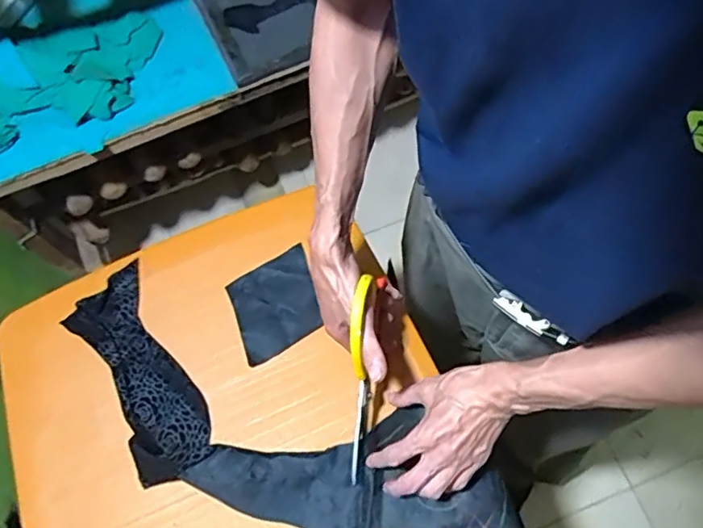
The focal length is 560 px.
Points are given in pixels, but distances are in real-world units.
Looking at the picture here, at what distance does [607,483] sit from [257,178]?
118.0 centimetres

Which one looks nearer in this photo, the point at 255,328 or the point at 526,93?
the point at 526,93

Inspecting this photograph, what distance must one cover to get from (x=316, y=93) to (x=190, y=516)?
1.523 feet

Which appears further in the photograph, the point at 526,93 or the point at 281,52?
the point at 281,52

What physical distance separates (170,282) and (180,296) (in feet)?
0.080

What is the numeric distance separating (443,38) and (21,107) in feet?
2.941

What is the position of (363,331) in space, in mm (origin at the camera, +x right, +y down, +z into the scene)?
(12, 65, 543)

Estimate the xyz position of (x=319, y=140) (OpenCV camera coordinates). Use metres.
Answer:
(-0.029, -0.113, 0.516)

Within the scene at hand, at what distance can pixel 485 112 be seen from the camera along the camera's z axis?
35.1 centimetres

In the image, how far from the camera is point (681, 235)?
266mm

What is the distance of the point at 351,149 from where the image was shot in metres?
0.515

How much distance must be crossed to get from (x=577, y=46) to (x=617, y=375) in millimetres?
277

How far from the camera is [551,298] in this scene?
1.365 feet

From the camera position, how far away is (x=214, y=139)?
115.4cm

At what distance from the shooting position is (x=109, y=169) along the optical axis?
110.3 centimetres

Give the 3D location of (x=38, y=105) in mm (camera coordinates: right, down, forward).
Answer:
(-535, -270, 962)

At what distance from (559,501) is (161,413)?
99.9cm

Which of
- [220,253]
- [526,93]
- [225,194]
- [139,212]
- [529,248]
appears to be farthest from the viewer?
[225,194]

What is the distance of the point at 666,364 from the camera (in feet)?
1.288

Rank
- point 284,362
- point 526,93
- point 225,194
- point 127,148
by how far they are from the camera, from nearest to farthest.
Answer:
point 526,93
point 284,362
point 127,148
point 225,194

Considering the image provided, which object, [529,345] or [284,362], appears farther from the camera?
[284,362]

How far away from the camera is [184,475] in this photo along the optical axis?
604mm

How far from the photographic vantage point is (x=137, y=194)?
1.319m
